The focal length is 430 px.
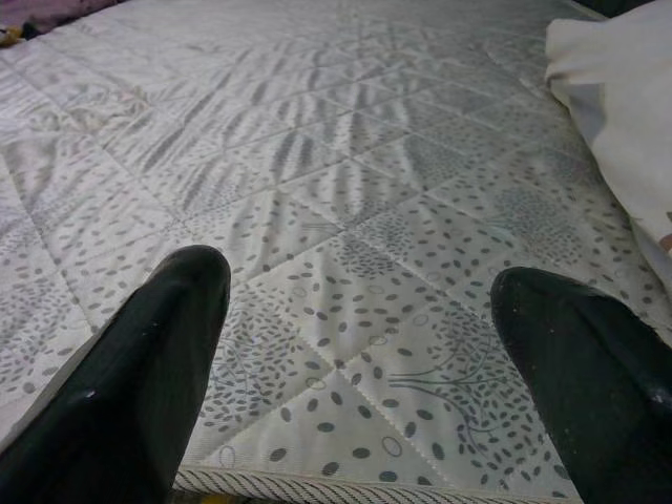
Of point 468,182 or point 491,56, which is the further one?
point 491,56

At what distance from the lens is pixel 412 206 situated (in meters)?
0.391

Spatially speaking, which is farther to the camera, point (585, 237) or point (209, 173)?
point (209, 173)

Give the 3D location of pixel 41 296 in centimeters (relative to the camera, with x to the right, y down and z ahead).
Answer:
(-21.5, 3.2, 30.7)

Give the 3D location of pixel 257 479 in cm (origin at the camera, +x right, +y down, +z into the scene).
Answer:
(-4.0, 11.3, 21.1)

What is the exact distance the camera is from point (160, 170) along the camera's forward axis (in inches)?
17.60

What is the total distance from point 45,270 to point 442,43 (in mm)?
790

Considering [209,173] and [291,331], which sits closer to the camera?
[291,331]

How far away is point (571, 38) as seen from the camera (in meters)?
0.539

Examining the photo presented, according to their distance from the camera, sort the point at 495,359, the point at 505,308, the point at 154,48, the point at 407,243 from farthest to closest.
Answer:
the point at 154,48, the point at 407,243, the point at 495,359, the point at 505,308

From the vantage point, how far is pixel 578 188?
42.3cm

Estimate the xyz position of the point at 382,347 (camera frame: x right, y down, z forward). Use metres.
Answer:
(0.028, 0.060, 0.270)

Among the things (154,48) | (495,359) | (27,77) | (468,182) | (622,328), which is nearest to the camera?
(622,328)

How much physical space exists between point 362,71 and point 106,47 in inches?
21.13

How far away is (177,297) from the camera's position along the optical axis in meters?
0.074

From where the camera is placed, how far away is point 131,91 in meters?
0.640

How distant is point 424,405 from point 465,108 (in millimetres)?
457

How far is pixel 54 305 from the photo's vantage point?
301mm

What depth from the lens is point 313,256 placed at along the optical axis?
0.338m

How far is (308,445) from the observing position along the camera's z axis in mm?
223

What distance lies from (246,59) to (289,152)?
384 millimetres

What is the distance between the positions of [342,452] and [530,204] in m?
0.291

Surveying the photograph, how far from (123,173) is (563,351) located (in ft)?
1.529
